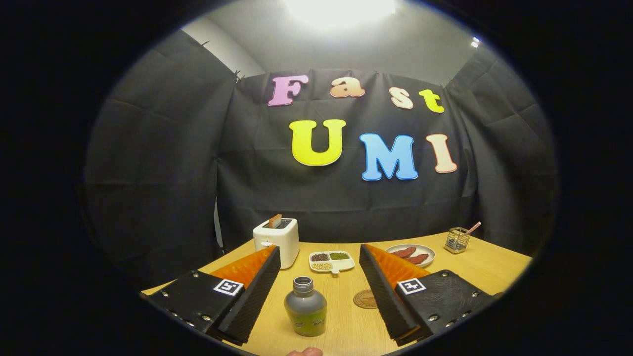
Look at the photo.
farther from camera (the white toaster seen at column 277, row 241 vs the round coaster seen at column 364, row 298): The white toaster.
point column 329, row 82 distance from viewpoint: 82 cm.
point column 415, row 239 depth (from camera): 63 cm.
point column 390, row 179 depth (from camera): 78 cm.
